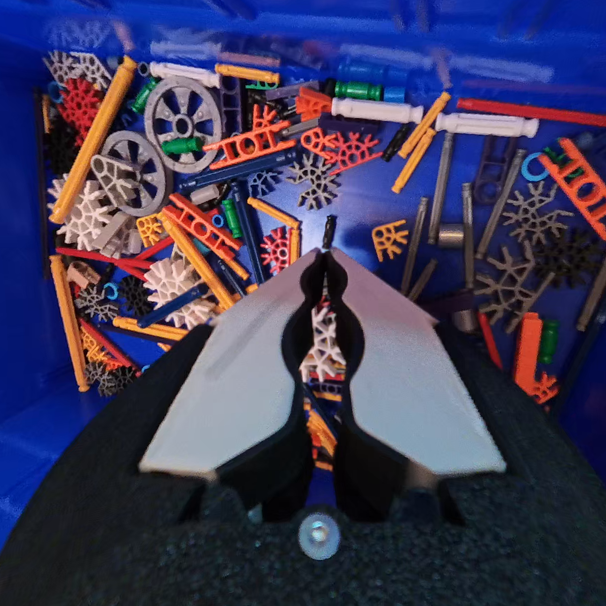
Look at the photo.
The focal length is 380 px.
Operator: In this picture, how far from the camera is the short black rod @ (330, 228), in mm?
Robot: The depth is 159 mm.
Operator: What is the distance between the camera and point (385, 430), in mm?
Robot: It's 69 mm away.
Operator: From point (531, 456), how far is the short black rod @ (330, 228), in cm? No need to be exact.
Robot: roughly 11 cm
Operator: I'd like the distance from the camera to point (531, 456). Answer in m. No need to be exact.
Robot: Roughly 0.06 m from the viewpoint.
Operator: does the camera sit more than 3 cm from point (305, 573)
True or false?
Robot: true
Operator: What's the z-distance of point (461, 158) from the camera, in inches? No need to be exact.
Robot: The camera is 5 in from point (461, 158).
